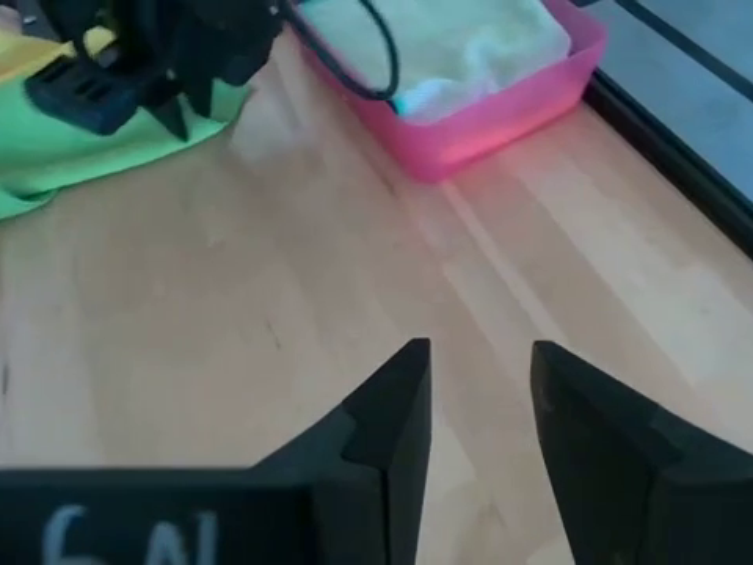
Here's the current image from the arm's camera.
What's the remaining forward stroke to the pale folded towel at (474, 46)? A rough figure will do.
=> 35 cm.
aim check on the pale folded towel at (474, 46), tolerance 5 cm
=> Nope.
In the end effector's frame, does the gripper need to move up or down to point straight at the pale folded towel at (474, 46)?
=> Up.
